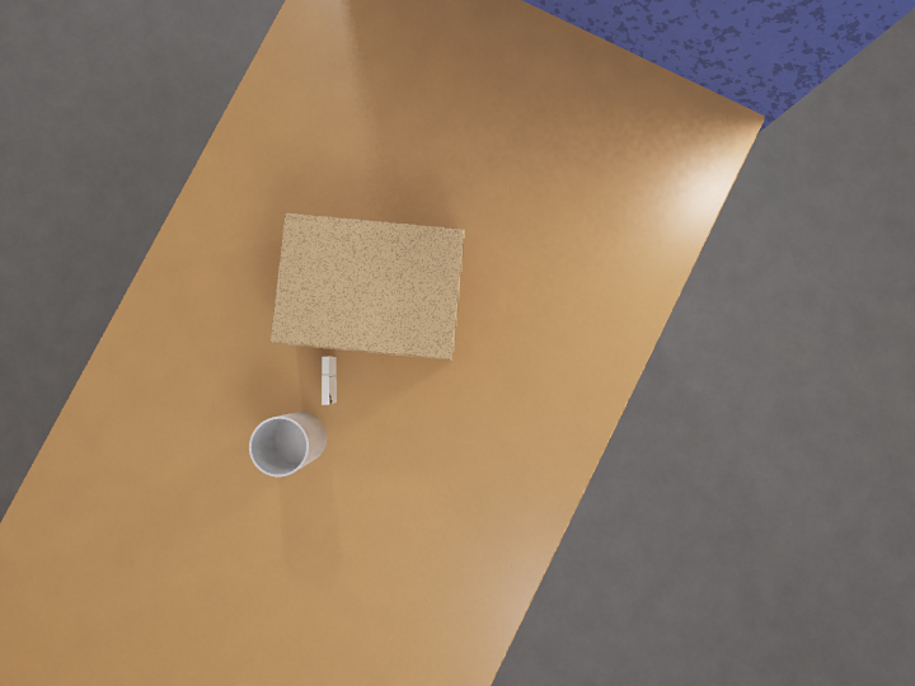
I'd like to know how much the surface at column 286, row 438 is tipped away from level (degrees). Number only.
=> 0
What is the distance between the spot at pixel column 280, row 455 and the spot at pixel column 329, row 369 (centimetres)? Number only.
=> 12
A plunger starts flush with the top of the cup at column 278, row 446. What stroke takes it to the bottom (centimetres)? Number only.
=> 6
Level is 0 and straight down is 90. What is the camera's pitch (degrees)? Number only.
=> 87
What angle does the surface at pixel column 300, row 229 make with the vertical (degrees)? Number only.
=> 90
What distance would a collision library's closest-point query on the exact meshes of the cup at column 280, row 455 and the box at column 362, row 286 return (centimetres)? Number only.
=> 7
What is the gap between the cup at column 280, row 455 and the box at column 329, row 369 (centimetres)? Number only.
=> 2
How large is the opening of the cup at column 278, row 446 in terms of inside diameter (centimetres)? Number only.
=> 6
